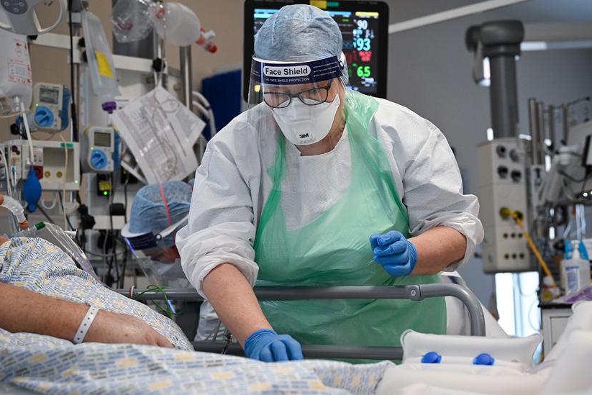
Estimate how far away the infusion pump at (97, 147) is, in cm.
376.6
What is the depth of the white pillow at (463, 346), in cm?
132.2
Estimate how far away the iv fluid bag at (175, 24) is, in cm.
404.7
